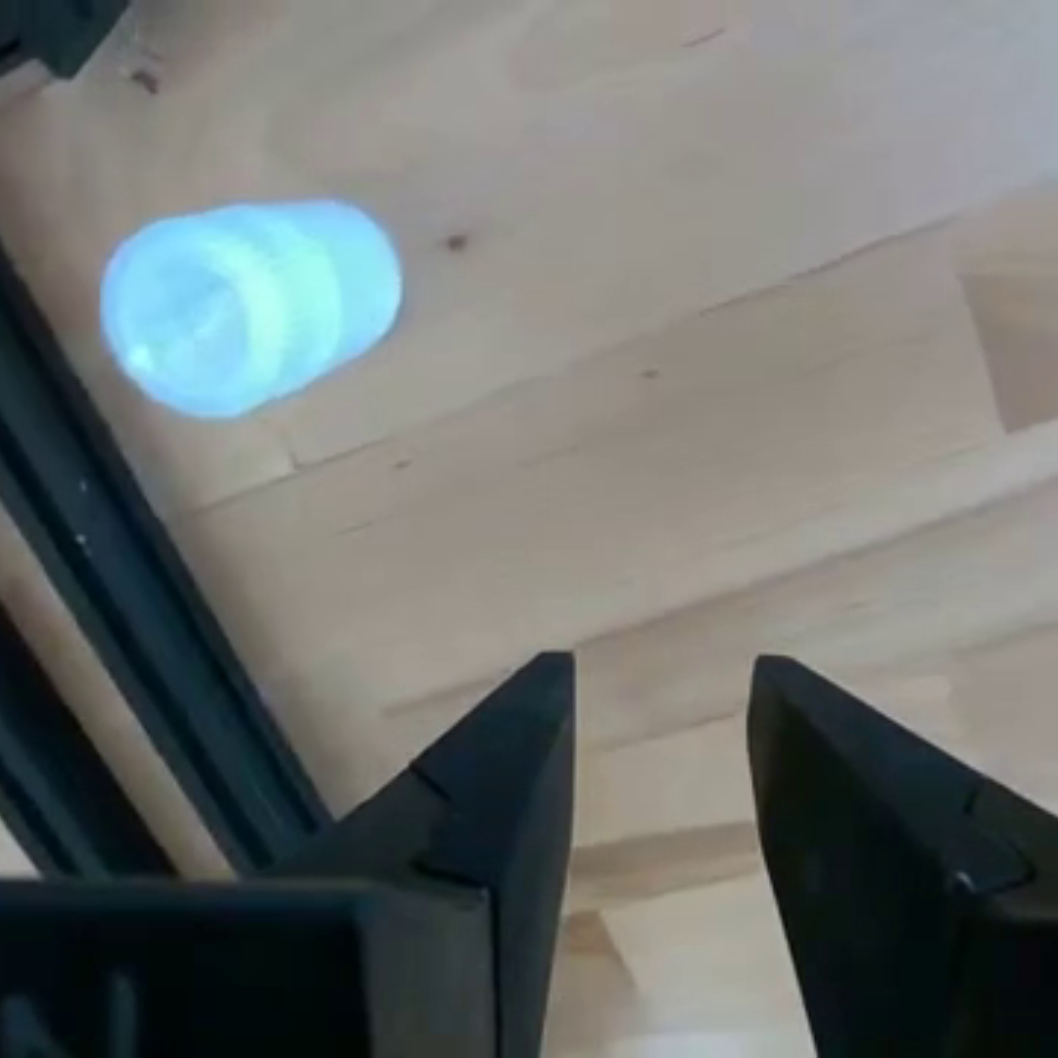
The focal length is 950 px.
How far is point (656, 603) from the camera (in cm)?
22.6
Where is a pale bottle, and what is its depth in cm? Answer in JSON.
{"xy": [251, 304], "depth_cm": 15.4}
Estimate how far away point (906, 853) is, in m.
0.066
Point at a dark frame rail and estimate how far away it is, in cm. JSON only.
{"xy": [16, 501], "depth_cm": 21.5}
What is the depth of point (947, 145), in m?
0.182
